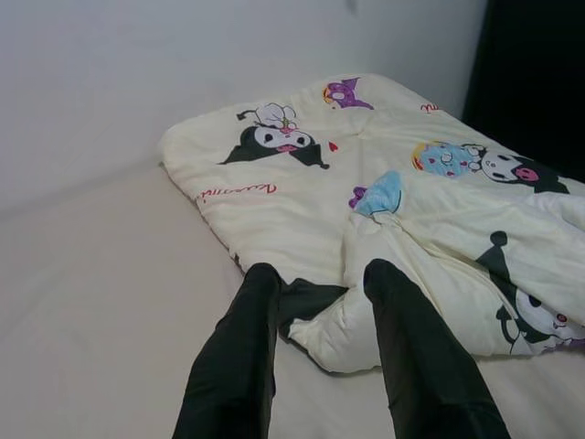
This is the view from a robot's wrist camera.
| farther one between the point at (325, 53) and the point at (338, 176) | The point at (325, 53) |
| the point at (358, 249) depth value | 45 centimeters |
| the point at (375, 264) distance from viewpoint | 11 centimeters |
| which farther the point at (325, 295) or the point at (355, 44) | The point at (355, 44) |
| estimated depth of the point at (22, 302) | 57 centimeters |
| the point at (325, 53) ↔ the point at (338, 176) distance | 40 centimeters |
